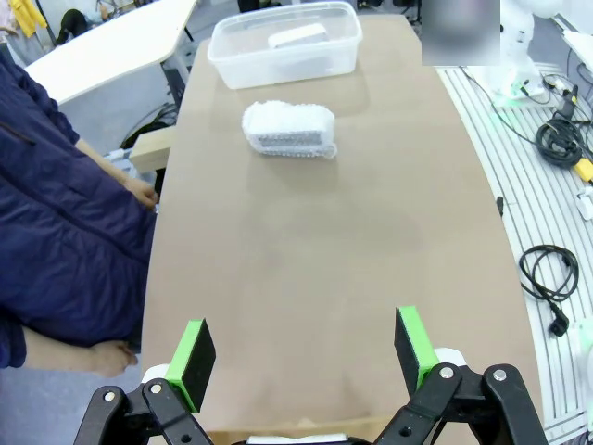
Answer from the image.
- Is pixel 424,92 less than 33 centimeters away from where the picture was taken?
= Nope
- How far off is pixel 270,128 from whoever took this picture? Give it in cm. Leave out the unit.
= 54.0
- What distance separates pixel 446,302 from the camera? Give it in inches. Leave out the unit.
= 17.5
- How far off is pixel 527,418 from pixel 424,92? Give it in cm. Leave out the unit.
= 69.9
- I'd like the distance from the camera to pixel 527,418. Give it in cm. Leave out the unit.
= 6.5
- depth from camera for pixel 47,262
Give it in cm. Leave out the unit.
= 44.5
